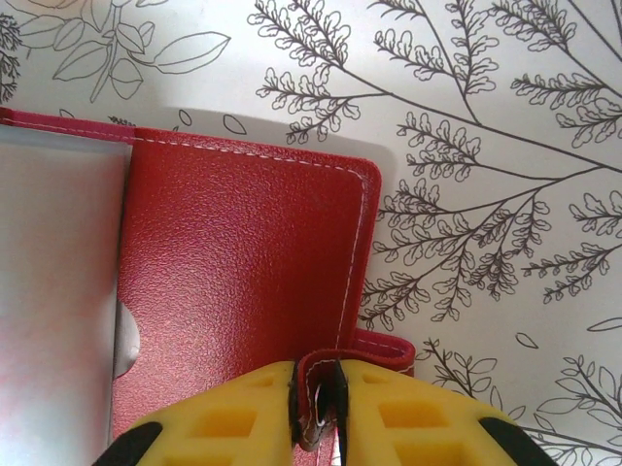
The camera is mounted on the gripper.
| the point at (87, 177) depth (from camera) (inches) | 3.5 |
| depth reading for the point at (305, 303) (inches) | 3.6 |
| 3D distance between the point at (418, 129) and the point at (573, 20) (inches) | 1.5 |
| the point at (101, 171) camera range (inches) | 3.5 |
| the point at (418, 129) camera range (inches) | 3.4 |
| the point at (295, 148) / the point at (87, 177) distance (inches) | 1.9 |
